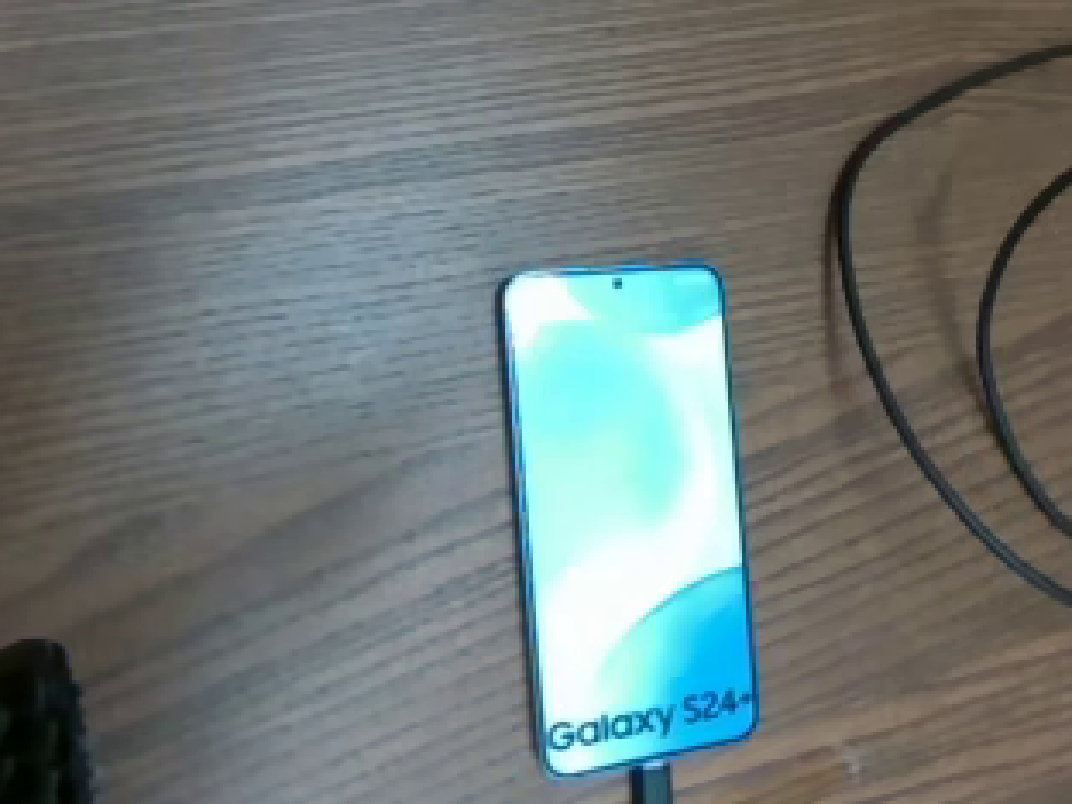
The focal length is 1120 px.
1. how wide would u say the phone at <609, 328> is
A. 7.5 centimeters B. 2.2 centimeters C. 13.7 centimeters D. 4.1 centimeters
A. 7.5 centimeters
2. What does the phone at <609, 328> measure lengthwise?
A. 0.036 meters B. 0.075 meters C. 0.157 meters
C. 0.157 meters
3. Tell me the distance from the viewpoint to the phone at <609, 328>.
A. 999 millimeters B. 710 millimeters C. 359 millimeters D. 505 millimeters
C. 359 millimeters
